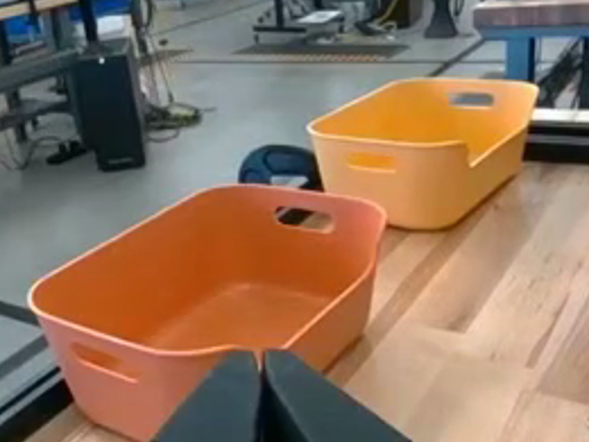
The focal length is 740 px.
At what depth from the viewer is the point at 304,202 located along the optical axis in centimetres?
49.8

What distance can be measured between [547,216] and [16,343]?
192.5cm

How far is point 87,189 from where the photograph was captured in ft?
11.05

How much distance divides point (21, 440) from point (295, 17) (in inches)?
231.93

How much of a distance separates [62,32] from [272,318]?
392.3cm

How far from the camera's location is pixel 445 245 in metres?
0.59

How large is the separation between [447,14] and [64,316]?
17.427 ft

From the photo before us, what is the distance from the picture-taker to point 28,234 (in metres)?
2.93

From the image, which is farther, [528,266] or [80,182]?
[80,182]

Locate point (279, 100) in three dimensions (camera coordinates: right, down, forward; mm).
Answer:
(-105, -714, 4464)

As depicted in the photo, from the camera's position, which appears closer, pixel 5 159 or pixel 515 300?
pixel 515 300

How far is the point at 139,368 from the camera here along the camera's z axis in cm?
33.1

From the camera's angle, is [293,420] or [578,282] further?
[578,282]

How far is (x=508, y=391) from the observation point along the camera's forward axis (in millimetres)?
417

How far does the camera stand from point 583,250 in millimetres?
568

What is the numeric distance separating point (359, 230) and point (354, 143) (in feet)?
0.52

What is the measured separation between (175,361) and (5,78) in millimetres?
3588

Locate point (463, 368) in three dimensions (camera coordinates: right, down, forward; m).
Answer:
(0.096, 0.086, 0.438)

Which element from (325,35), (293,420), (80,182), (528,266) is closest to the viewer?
(293,420)

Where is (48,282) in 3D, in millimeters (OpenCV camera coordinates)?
(-142, 35, 407)

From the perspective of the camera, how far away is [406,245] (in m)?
0.60

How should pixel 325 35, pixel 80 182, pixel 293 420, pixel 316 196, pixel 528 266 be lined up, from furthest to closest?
pixel 325 35
pixel 80 182
pixel 528 266
pixel 316 196
pixel 293 420

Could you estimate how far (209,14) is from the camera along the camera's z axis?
238.74 inches
